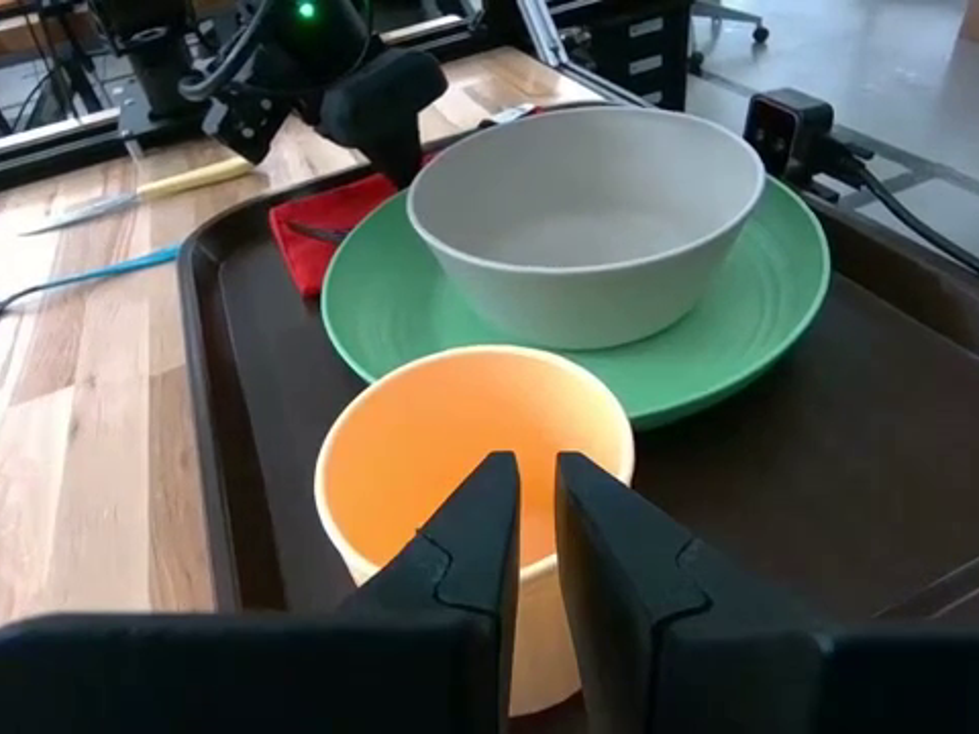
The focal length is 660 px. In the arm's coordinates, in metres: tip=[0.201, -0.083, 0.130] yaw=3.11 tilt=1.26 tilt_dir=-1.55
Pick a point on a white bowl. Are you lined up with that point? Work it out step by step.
White bowl: at (582, 206)
Where the gripper would land if lowered straight down: below the image
Error right in the image ≈ 0.034 m
Error up in the image ≈ 0.309 m
Image right, in the arm's axes = (cos(yaw), sin(yaw)) = (cos(3.11), sin(3.11)) = (-1.000, 0.032)
Image up, in the arm's axes = (-sin(yaw), cos(yaw)) = (-0.032, -1.000)
Move = error right · image right + error up · image up = 0.034 · (-1.000, 0.032) + 0.309 · (-0.032, -1.000) = (-0.044, -0.308) m
New position = tip + move = (0.201, -0.083) + (-0.044, -0.308) = (0.157, -0.391) m
Distance to move = √((-0.044)² + (-0.308)²) = 0.311 m
Lined up (within 0.02 m)? 0.311 ≥ 0.02, so no
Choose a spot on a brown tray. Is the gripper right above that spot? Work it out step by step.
Brown tray: at (902, 478)
Where the gripper would land if lowered straight down: below the image
Error right in the image ≈ 0.134 m
Error up in the image ≈ 0.103 m
Image right, in the arm's axes = (cos(yaw), sin(yaw)) = (cos(3.11), sin(3.11)) = (-1.000, 0.032)
Image up, in the arm's axes = (-sin(yaw), cos(yaw)) = (-0.032, -1.000)
Move = error right · image right + error up · image up = 0.134 · (-1.000, 0.032) + 0.103 · (-0.032, -1.000) = (-0.137, -0.099) m
New position = tip + move = (0.201, -0.083) + (-0.137, -0.099) = (0.064, -0.182) m
Distance to move = √((-0.137)² + (-0.099)²) = 0.169 m
Lined up (within 0.02 m)? 0.169 ≥ 0.02, so no
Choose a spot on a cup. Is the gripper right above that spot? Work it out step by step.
Cup: at (472, 400)
Where the gripper would land if lowered straight down: below the image
Error right in the image ≈ -0.024 m
Error up in the image ≈ 0.090 m
Image right, in the arm's axes = (cos(yaw), sin(yaw)) = (cos(3.11), sin(3.11)) = (-1.000, 0.032)
Image up, in the arm's axes = (-sin(yaw), cos(yaw)) = (-0.032, -1.000)
Move = error right · image right + error up · image up = -0.024 · (-1.000, 0.032) + 0.090 · (-0.032, -1.000) = (0.021, -0.091) m
New position = tip + move = (0.201, -0.083) + (0.021, -0.091) = (0.222, -0.174) m
Distance to move = √(0.021² + (-0.091)²) = 0.093 m
Lined up (within 0.02 m)? 0.093 ≥ 0.02, so no
